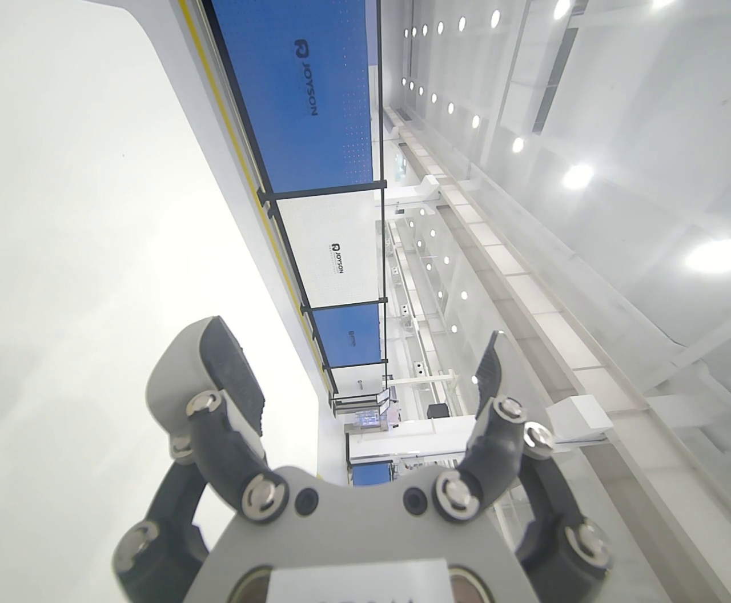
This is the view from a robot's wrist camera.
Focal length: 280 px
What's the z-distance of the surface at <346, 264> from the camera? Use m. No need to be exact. Depth: 2.5 meters.
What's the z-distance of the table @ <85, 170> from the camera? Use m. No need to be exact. Depth: 0.2 meters.
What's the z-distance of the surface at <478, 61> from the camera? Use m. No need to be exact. Depth: 3.7 meters.
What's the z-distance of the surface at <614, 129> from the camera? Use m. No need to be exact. Depth: 2.2 meters.
